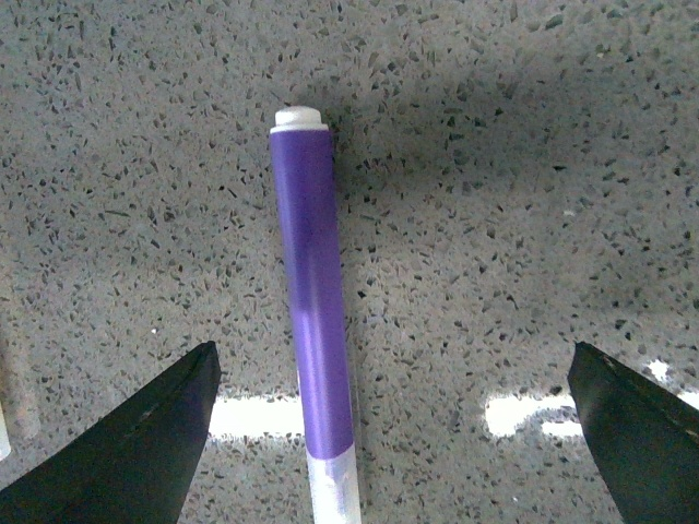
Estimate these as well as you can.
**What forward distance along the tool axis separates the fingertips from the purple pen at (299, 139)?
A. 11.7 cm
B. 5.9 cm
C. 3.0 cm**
C

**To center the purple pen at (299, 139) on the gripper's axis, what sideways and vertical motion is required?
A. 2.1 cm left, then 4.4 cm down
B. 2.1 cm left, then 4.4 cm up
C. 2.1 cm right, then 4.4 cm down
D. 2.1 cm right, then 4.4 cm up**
B

